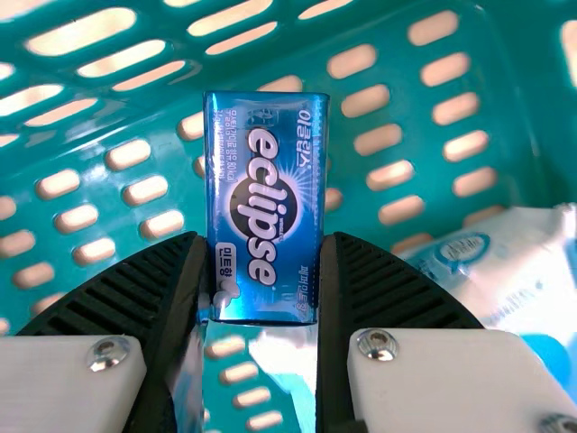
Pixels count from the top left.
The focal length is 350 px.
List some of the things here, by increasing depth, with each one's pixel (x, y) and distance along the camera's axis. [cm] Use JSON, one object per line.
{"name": "white plastic packet", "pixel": [514, 270], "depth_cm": 13.0}
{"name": "green plastic basket", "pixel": [446, 115], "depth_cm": 16.0}

